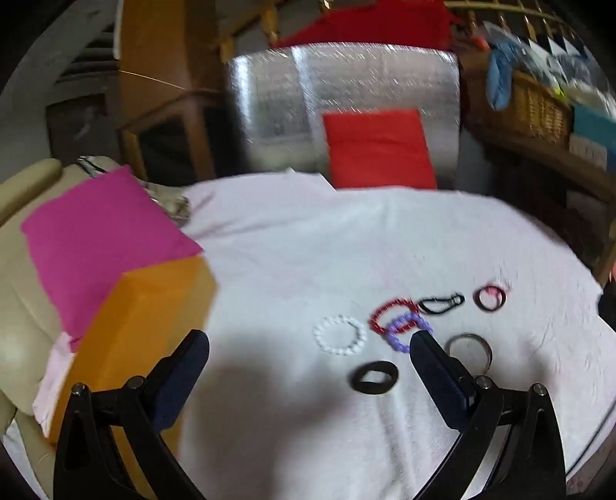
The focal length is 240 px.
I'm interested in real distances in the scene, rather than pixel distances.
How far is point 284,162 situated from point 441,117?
2.410ft

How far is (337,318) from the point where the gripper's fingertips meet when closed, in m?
0.228

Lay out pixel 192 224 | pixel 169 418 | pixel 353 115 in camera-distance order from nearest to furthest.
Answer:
1. pixel 169 418
2. pixel 192 224
3. pixel 353 115

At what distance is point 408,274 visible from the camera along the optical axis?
40.5 cm

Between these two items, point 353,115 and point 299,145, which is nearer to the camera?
point 353,115

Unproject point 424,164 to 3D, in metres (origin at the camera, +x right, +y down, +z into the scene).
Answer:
(0.455, -0.395, 0.790)

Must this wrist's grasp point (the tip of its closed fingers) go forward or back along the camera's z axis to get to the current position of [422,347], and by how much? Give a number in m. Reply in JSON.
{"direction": "back", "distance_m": 0.037}

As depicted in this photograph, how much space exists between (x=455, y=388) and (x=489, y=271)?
44.4 cm

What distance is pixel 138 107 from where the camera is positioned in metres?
0.658

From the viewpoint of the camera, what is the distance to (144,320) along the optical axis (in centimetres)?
38.4

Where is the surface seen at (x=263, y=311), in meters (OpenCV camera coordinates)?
(-0.075, 0.077, 0.383)

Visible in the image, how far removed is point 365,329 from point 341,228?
1.030ft

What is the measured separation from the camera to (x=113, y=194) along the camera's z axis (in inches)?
18.89

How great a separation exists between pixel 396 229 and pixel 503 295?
0.301 meters

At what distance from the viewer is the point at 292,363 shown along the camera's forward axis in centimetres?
29.8

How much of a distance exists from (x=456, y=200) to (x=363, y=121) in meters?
0.474

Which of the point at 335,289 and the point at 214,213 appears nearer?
the point at 335,289

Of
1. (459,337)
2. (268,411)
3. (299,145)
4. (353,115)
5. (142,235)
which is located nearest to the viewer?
(268,411)

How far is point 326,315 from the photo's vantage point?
1.178ft

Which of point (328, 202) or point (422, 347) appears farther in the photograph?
point (328, 202)

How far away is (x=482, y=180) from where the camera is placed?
863 mm

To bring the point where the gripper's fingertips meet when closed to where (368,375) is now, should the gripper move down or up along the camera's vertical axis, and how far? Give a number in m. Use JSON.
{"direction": "down", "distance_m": 0.103}

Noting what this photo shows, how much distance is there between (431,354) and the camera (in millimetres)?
84

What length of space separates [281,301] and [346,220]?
318mm

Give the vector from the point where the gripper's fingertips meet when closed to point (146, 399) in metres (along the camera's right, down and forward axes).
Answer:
(-0.053, 0.010, -0.075)

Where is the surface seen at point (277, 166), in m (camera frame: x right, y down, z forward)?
(-0.142, -0.451, 1.020)

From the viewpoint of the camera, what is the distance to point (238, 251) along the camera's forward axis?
0.557 m
